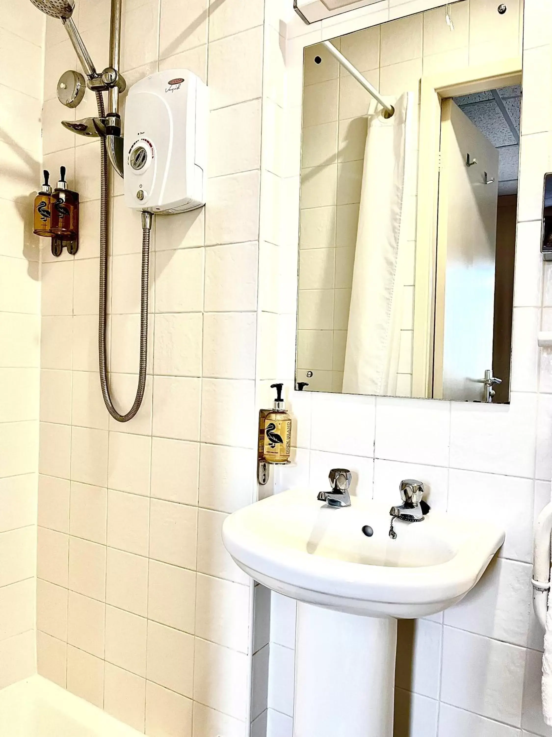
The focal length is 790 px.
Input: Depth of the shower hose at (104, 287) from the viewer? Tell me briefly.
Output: Depth: 1.81 m.
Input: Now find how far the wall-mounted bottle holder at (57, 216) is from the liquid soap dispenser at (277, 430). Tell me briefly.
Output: Best guess: 0.76 m.
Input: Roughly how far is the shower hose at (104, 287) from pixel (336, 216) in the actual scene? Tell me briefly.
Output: 0.56 m or so.
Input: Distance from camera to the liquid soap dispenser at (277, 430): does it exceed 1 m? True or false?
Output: True.
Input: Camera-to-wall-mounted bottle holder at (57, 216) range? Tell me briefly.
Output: Close to 1.87 m.
